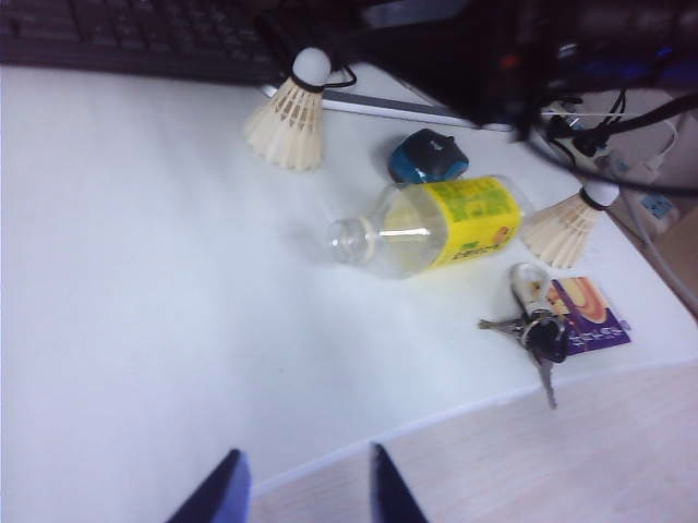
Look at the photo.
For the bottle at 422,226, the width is 60 millimeters.
